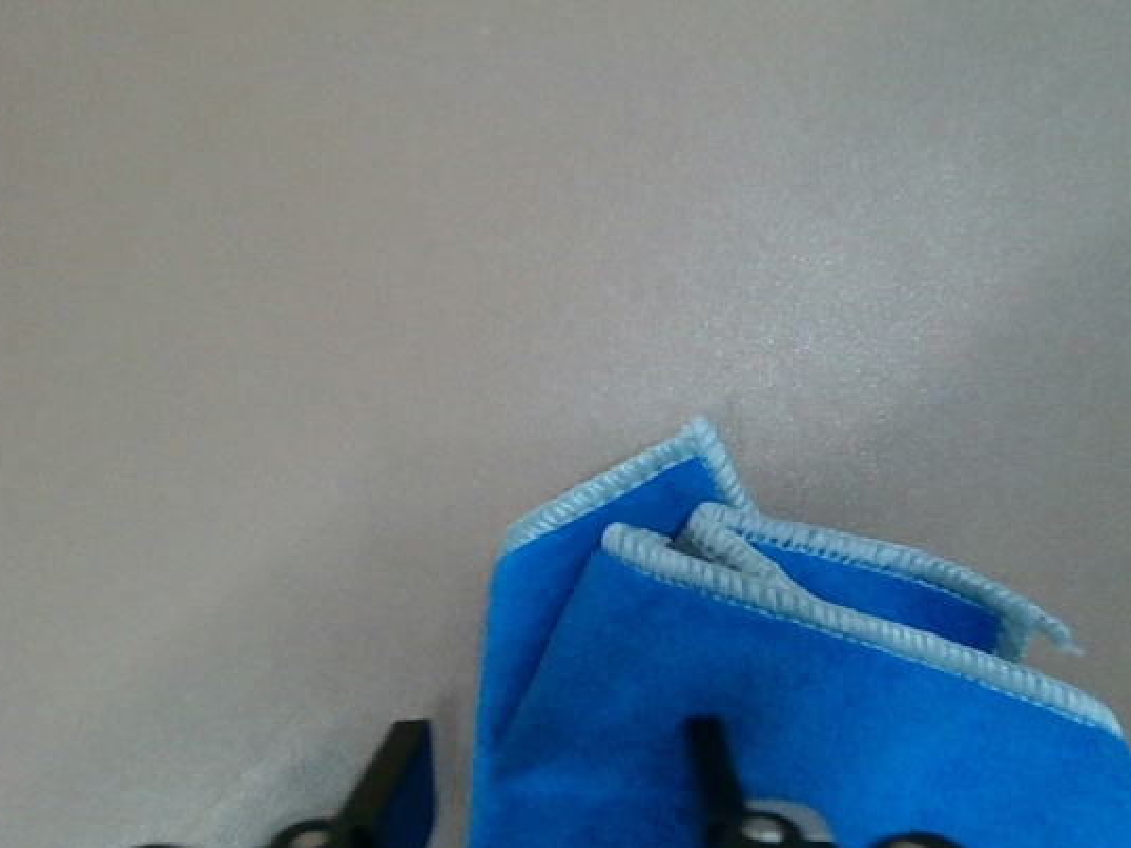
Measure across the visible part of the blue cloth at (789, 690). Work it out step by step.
Physical span ≈ 11.4 cm
Edge pixels: (482, 690), (1079, 690)
Apparent span = 1079 − 482 = 597 px
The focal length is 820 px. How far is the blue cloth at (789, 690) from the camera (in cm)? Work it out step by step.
Depth = focal length × physical span ÷ apparent span = 820 × 11.4 ÷ 597 = 15.7 cm
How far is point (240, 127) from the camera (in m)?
0.190
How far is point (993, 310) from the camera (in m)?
0.176
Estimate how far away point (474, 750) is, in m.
0.165
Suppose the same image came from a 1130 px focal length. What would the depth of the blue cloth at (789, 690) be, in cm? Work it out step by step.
Depth = focal length × physical span ÷ apparent span = 1130 × 11.4 ÷ 597 = 21.6 cm
